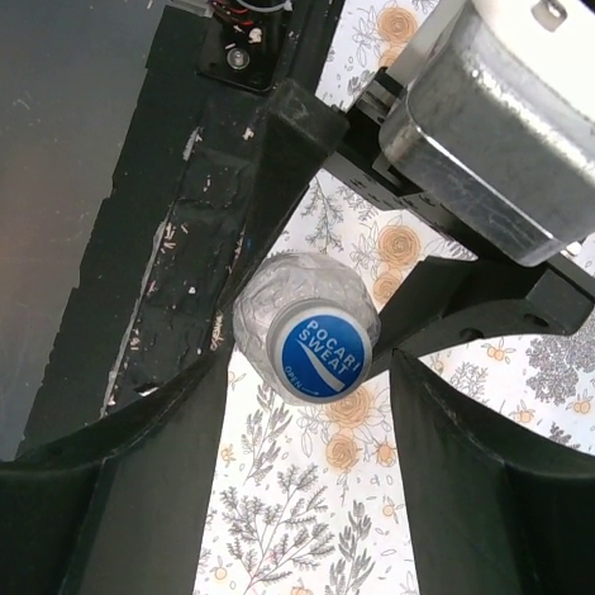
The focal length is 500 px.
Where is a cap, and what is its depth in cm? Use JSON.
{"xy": [319, 347], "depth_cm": 14.7}
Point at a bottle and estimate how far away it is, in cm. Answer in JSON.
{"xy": [305, 315], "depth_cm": 14.6}
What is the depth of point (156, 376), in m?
0.418
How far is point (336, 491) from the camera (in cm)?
42.2
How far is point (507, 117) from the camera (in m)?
0.077
